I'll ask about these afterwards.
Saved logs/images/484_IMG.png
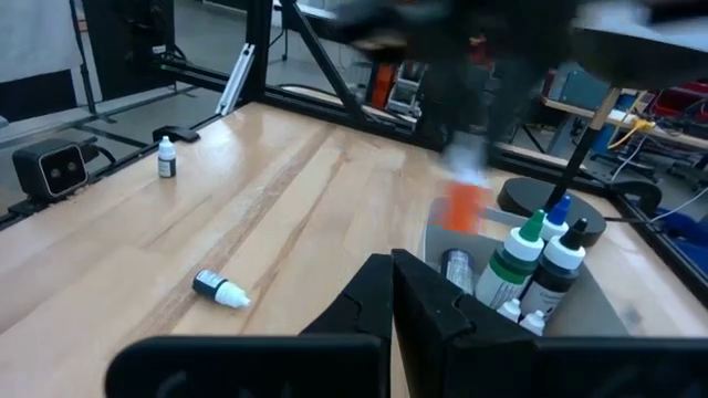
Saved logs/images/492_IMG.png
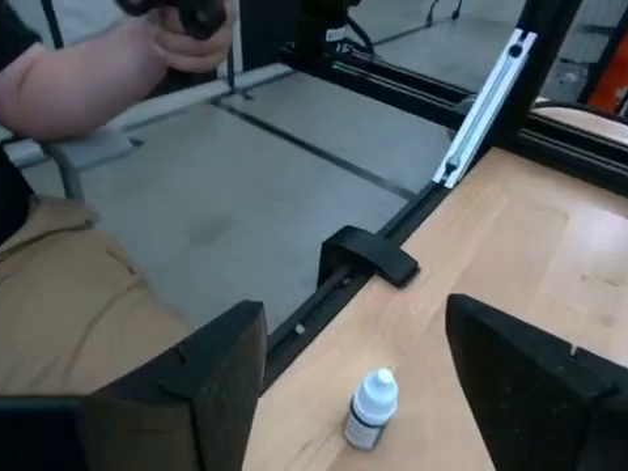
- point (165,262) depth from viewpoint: 1309 mm.
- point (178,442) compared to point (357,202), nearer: Point (178,442).
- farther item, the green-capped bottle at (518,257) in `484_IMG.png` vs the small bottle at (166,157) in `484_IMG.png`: The small bottle.
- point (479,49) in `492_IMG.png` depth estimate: 2960 mm.
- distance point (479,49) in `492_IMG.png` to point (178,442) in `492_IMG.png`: 3409 mm.
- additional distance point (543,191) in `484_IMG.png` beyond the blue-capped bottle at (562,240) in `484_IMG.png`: 281 mm.
